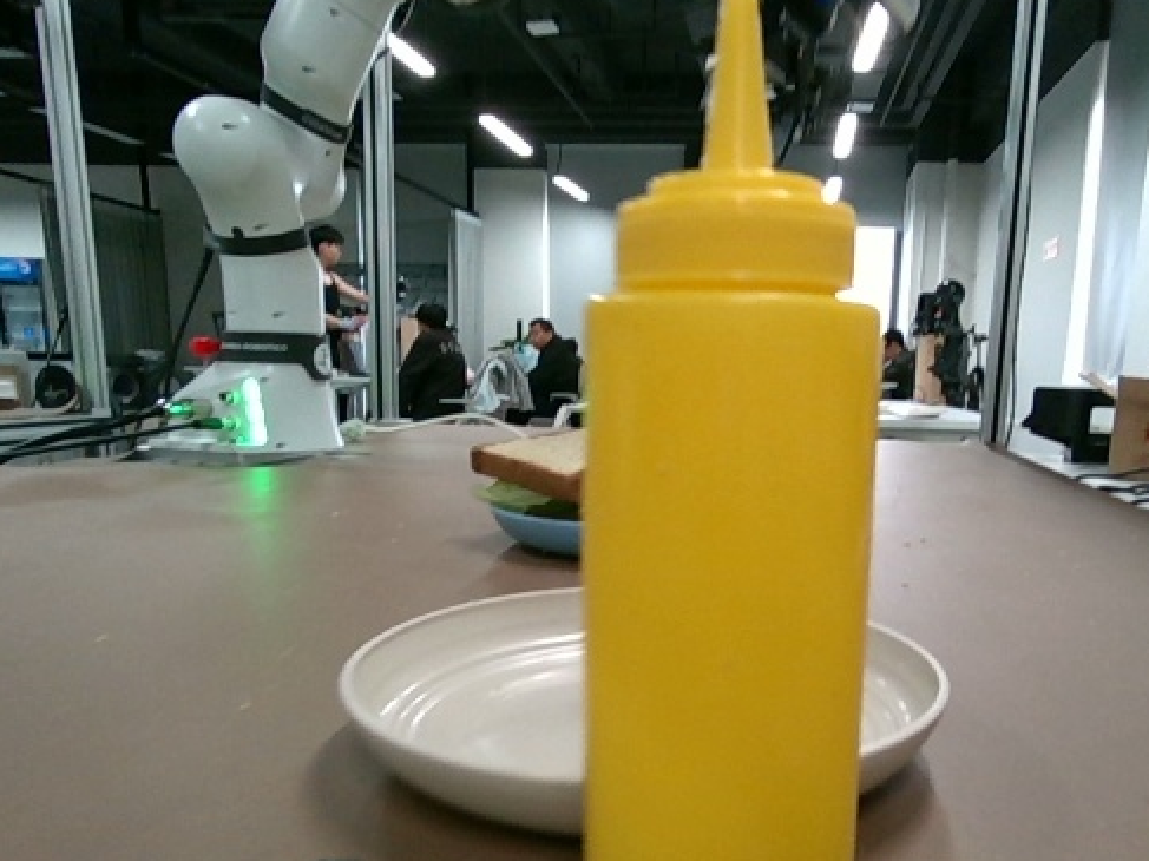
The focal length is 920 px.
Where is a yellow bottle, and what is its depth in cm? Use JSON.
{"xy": [732, 432], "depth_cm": 12.8}
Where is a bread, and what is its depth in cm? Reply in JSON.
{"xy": [543, 465], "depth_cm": 59.6}
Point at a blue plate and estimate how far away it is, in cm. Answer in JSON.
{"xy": [555, 536], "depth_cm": 58.1}
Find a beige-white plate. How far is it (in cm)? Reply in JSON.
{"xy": [465, 697], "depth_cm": 31.8}
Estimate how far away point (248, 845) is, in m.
0.23
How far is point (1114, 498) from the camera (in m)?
1.01
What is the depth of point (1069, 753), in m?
0.31
